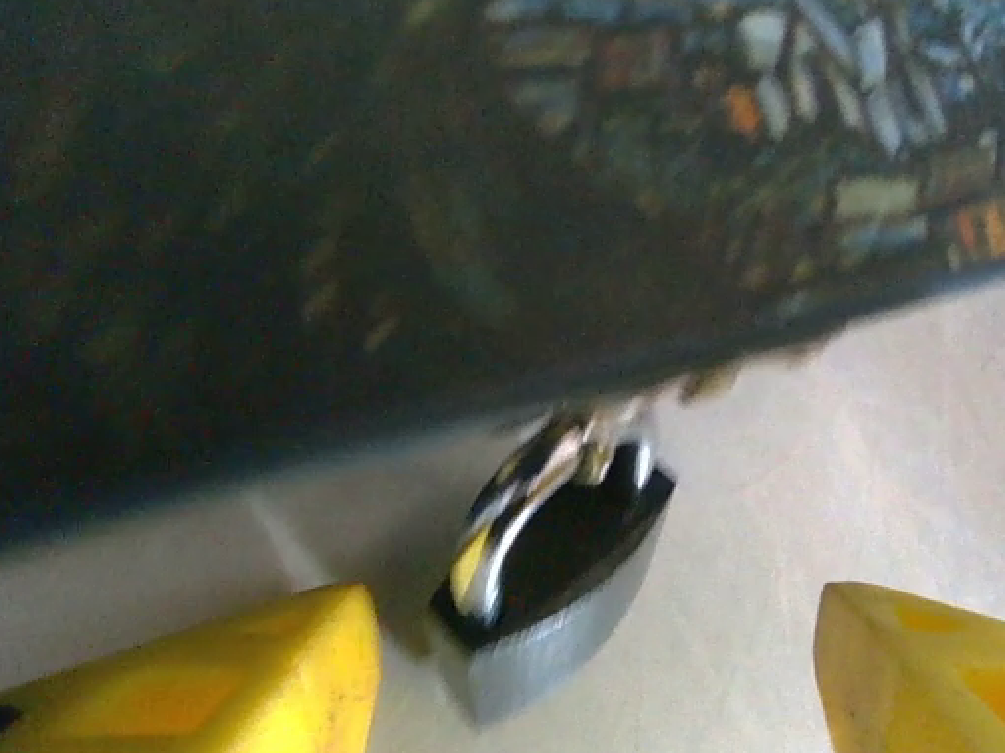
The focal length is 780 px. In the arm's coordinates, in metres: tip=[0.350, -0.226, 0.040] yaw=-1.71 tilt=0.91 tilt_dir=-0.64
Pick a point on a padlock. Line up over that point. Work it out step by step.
Padlock: pixel (552, 579)
Spot straight below the gripper: (596, 627)
Offset right in the image ≈ -0.011 m
Offset up in the image ≈ 0.006 m
Image right, in the arm's axes = (cos(yaw), sin(yaw)) = (cos(-1.71), sin(-1.71)) = (-0.139, -0.990)
Image up, in the arm's axes = (-sin(yaw), cos(yaw)) = (0.990, -0.139)
Move = offset right × image right + offset up × image up = -0.011 × (-0.139, -0.990) + 0.006 × (0.990, -0.139) = (0.007, 0.010) m
Target = tip + move = (0.350, -0.226) + (0.007, 0.010) = (0.357, -0.216) m
Length of the move = √(0.007² + 0.010²) = 0.012 m
Lined up before the move (within 0.02 m)? 0.012 < 0.02, so yes
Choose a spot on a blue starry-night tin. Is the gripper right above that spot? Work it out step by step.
Blue starry-night tin: pixel (621, 94)
Spot straight below the gripper: (596, 627)
Offset right in the image ≈ -0.032 m, after correcting for the viewing angle (in raw pixels, the point is right of the landing spot)
Offset up in the image ≈ 0.030 m
Image right, in the arm's axes = (cos(yaw), sin(yaw)) = (cos(-1.71), sin(-1.71)) = (-0.139, -0.990)
Image up, in the arm's axes = (-sin(yaw), cos(yaw)) = (0.990, -0.139)
Move = offset right × image right + offset up × image up = -0.032 × (-0.139, -0.990) + 0.030 × (0.990, -0.139) = (0.034, 0.028) m
Target = tip + move = (0.350, -0.226) + (0.034, 0.028) = (0.384, -0.198) m
Length of the move = √(0.034² + 0.028²) = 0.044 m
Lined up (within 0.02 m)? 0.044 ≥ 0.02, so no
